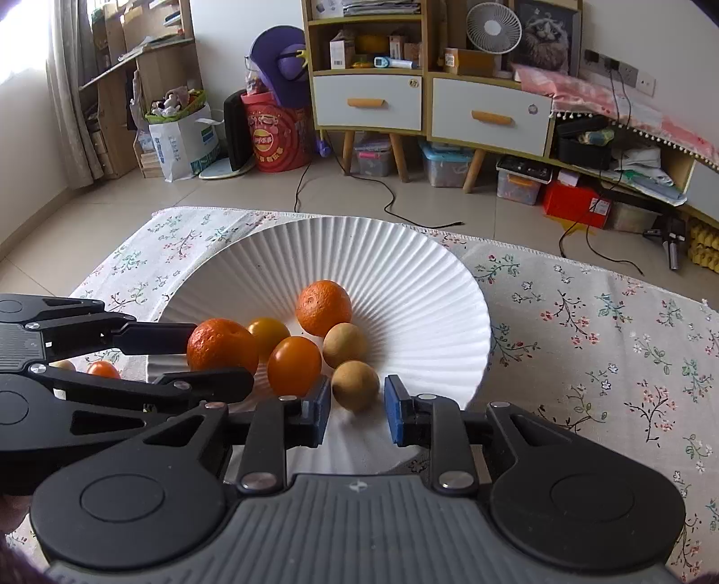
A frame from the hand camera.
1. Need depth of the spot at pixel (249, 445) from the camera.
6.8 cm
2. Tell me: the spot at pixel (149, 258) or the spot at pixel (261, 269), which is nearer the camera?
the spot at pixel (261, 269)
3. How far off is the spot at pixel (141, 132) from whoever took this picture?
125.9 cm
